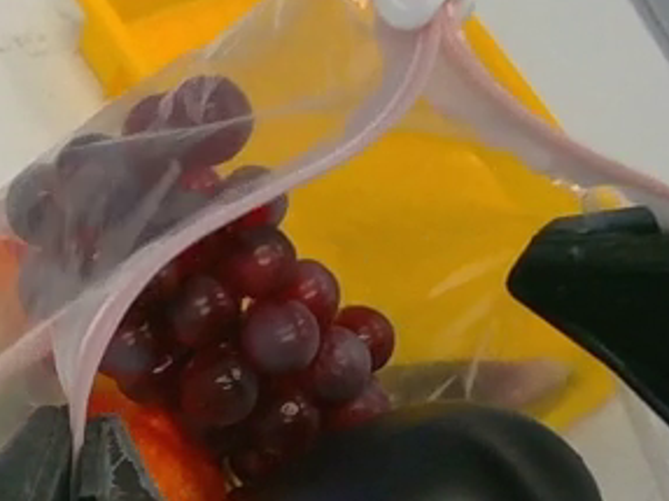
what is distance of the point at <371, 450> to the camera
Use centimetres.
approximately 22.7 cm
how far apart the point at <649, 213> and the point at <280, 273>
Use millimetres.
approximately 85 mm
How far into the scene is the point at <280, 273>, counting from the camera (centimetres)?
approximately 25.1 cm
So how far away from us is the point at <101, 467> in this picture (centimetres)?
approximately 11.4 cm
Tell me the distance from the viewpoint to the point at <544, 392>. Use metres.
approximately 0.242 m
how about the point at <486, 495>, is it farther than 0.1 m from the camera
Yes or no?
yes
